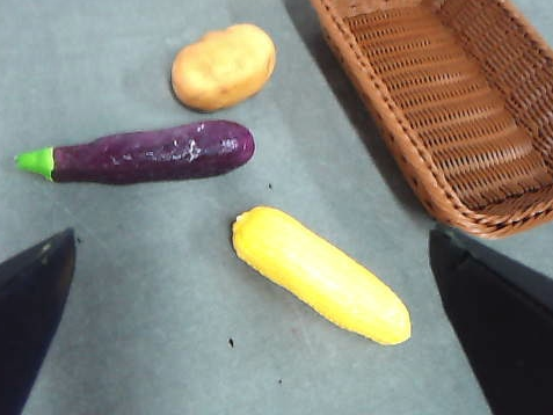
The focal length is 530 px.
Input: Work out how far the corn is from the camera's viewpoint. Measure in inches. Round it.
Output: 13 inches
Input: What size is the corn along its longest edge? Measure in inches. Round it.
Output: 5 inches
